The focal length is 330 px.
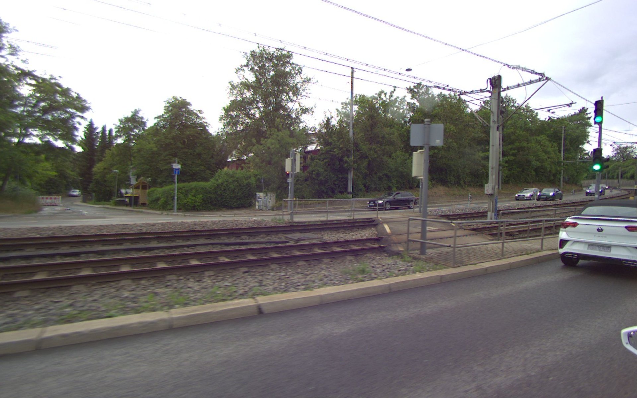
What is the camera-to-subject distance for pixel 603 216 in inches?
240

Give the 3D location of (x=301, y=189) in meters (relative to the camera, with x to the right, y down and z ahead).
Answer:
(-1.68, -0.96, 28.39)

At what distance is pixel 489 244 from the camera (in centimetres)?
874

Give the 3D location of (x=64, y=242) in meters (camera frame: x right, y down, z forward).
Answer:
(-6.40, 1.00, 8.15)

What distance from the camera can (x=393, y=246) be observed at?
817 centimetres

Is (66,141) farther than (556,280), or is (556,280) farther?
(66,141)

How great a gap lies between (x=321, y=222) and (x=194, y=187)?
686 inches

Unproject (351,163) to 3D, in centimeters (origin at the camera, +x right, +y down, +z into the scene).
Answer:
(279, -329, 2936)

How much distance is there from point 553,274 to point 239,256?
6772 millimetres

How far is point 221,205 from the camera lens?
29.4 metres

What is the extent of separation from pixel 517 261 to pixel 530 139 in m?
58.0

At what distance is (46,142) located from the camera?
27.8 m

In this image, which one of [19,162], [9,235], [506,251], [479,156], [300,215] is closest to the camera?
[506,251]

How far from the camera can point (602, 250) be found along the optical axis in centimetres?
606

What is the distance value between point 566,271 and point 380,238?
186 inches

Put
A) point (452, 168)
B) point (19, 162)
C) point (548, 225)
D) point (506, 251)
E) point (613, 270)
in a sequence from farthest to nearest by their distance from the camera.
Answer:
point (452, 168) > point (19, 162) > point (506, 251) > point (548, 225) > point (613, 270)

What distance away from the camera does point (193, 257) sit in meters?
7.29

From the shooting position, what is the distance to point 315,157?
96.1 ft

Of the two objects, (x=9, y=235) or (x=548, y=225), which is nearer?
(x=548, y=225)

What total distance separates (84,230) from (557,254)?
1290cm

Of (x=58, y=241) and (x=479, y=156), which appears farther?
(x=479, y=156)

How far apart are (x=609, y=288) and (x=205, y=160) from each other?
34231 millimetres

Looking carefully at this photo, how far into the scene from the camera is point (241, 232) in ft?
34.6
